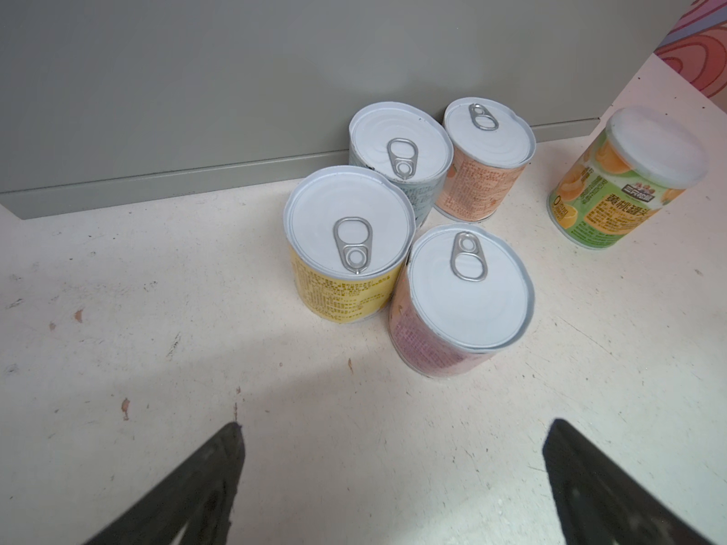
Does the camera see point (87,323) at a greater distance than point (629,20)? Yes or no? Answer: no
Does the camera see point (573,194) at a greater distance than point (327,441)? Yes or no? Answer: yes
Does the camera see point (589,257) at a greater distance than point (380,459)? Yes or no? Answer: yes
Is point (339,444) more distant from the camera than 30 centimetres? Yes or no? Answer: no
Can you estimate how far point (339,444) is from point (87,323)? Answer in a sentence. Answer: The distance of point (87,323) from point (339,444) is about 16.4 centimetres.
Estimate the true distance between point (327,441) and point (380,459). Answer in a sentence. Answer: The estimated distance from point (380,459) to point (327,441) is 3.2 centimetres.
